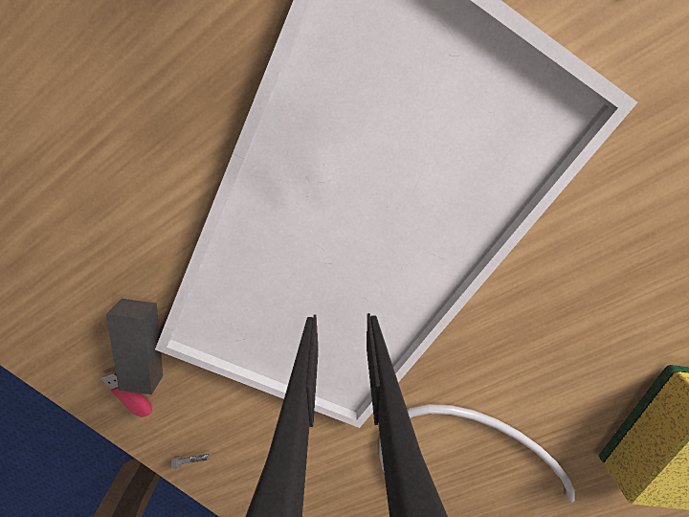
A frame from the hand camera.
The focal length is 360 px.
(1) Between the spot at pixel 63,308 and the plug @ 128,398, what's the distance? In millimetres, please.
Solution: 82
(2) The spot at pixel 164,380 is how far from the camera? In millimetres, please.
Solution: 274
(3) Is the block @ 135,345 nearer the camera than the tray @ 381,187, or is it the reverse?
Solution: tray
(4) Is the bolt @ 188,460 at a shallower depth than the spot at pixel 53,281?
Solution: No.
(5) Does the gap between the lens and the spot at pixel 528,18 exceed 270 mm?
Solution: No.
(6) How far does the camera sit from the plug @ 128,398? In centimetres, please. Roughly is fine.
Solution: 27
